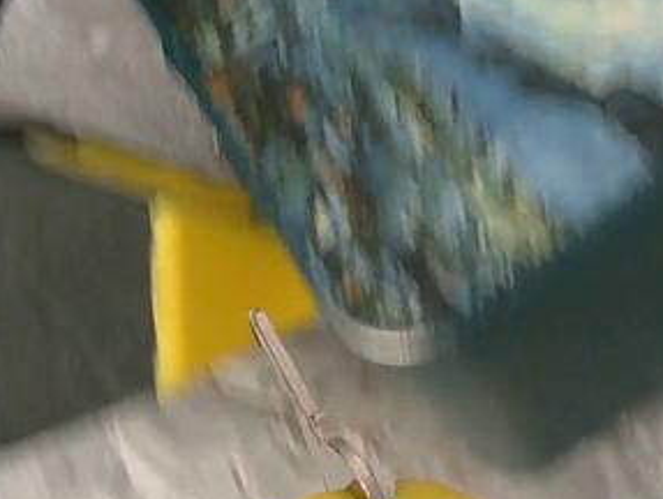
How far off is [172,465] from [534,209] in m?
0.166

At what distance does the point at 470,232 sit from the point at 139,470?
0.168m

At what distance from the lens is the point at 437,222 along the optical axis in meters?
0.132

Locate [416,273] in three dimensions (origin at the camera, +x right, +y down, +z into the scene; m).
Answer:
(0.012, 0.003, 0.130)

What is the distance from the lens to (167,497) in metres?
0.257

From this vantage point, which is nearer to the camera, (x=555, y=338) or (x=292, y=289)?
(x=555, y=338)

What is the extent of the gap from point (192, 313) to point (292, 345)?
89mm

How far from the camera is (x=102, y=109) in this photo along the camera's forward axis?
341 mm

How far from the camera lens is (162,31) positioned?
0.182 metres

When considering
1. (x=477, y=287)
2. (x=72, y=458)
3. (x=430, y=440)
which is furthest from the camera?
(x=72, y=458)

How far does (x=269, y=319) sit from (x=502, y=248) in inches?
2.42

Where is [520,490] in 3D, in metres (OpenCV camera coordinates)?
(0.043, 0.054, 0.204)

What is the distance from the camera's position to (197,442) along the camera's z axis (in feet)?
0.848

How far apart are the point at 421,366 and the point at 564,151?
3.7 centimetres

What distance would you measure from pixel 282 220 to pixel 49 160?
0.045m

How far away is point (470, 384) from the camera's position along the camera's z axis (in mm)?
142

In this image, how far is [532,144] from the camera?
13.2 cm

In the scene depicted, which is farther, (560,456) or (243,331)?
(560,456)

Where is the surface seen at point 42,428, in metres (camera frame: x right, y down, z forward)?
(-0.052, 0.032, 0.167)

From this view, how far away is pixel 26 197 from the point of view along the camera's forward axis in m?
0.160

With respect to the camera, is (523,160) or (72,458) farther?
(72,458)

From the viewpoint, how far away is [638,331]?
156 mm

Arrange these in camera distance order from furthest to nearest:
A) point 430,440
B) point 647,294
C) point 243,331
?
point 430,440 → point 243,331 → point 647,294
